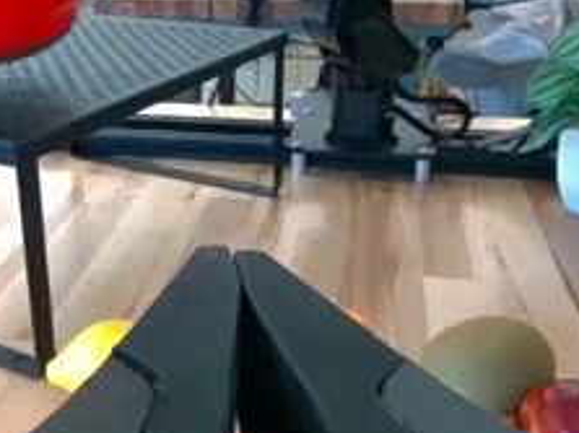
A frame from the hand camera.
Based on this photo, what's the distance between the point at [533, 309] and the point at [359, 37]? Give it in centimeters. 28.6 centimeters
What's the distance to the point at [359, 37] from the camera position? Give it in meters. 0.728 meters
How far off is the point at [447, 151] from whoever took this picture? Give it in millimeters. 784 millimeters
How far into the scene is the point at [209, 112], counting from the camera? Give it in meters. 0.886 meters
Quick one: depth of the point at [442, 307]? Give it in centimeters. 55.4 centimeters
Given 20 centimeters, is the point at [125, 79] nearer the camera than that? nope
